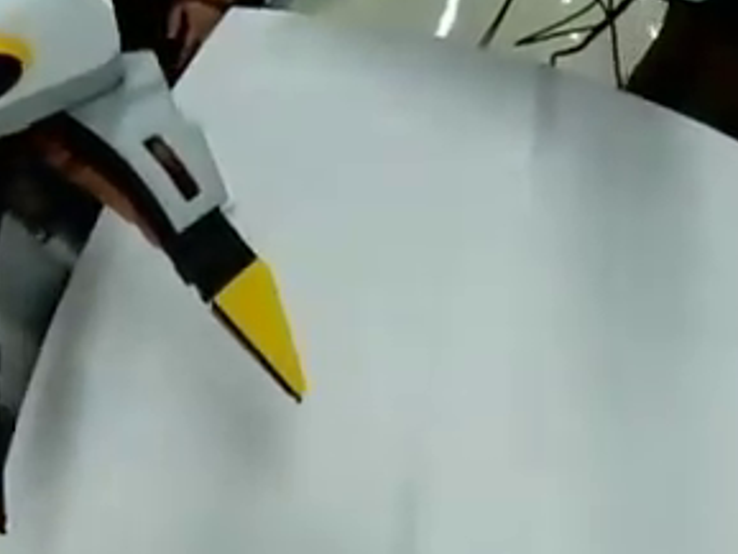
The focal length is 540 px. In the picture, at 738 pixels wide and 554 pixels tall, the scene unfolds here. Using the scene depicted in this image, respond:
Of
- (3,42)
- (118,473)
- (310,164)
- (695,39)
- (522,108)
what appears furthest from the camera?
(695,39)

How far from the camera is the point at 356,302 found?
27.3 centimetres

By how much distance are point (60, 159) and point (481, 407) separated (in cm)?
21.3

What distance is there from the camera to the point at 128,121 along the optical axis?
15.7cm

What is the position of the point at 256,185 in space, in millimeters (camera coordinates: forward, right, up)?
(310, -65, 55)

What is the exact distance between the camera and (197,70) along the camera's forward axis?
0.367 metres

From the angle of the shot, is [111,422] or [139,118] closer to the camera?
[139,118]

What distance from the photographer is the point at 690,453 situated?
24.8 cm

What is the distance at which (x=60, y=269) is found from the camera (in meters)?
0.270

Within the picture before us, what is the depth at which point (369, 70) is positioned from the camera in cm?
38.1

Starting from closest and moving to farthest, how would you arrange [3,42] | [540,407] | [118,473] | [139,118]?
[3,42] < [139,118] < [118,473] < [540,407]

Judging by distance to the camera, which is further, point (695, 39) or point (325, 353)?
point (695, 39)

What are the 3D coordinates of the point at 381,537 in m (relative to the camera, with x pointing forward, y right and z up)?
(0.212, 0.005, -0.110)

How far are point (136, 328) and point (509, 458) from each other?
0.193 metres

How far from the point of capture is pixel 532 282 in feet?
0.962

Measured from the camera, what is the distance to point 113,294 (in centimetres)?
26.2

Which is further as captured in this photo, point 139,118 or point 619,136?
point 619,136

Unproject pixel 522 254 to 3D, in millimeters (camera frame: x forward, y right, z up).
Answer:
(303, 87, 15)

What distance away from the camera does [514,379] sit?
26.0cm

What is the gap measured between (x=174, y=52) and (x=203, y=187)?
2.160 feet

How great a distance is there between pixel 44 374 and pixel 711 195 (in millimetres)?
461

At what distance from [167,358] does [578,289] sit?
0.224 meters

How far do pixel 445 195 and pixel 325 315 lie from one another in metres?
0.108
